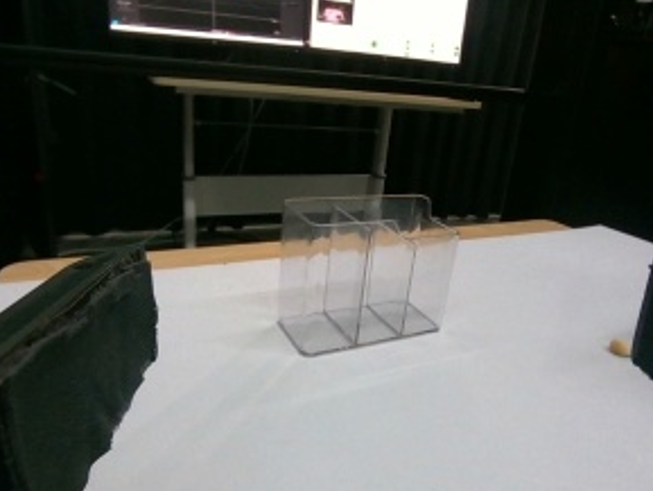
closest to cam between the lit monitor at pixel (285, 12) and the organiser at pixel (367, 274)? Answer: organiser
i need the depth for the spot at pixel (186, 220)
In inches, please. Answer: 69.1
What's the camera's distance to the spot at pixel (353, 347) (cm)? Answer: 37.3
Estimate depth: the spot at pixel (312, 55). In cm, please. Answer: 177.7
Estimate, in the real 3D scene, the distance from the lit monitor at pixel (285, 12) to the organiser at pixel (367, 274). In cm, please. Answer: 152.0
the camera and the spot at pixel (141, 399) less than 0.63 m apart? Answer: yes
